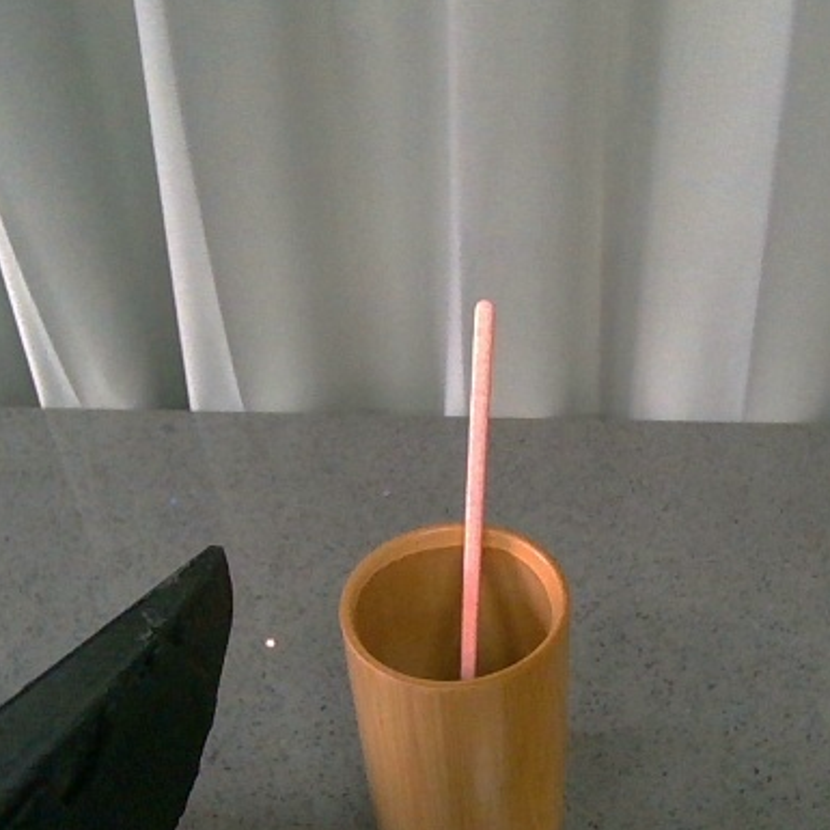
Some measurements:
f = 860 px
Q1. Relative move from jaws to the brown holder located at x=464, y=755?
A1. left 1.9 cm, then down 19.0 cm, then forward 11.4 cm

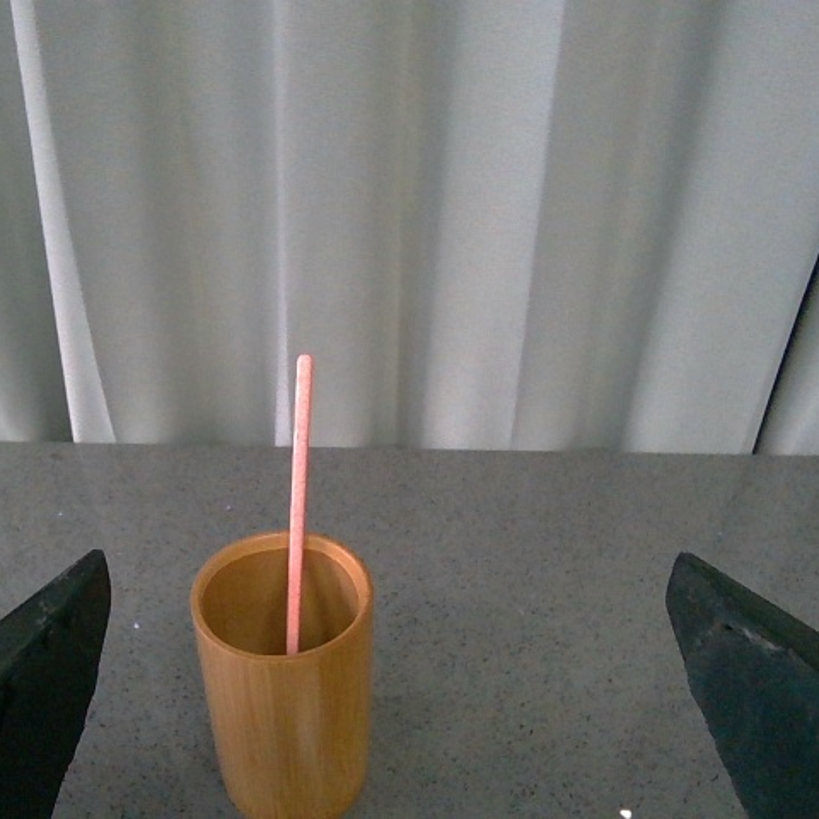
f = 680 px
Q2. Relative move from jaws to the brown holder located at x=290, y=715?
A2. left 2.1 cm, then down 19.1 cm, then forward 11.5 cm

